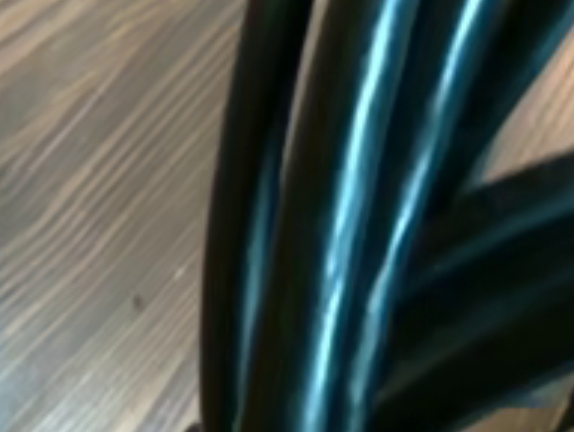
**Question:** Pixel (x=111, y=25) or pixel (x=521, y=272), farther from camera? Reply in plain English.
**Answer:** Pixel (x=111, y=25), by depth.

**Question:** Pixel (x=16, y=156) or pixel (x=364, y=153), farther from camera? Reply in plain English.
**Answer:** Pixel (x=16, y=156), by depth.

**Question:** How much is the distance from pixel (x=521, y=272) to pixel (x=16, y=156) (inches)? Reply in plain English.
**Answer:** approx 8.6 inches

**Question:** Compute the depth of pixel (x=254, y=406) in camera coordinates. Give it in inches. Reply in plain English.
**Answer:** Somewhere near 3.1 inches.

**Question:** Depth reading at pixel (x=376, y=141) (inches)? Reply in plain English.
**Answer:** 3.0 inches or so.

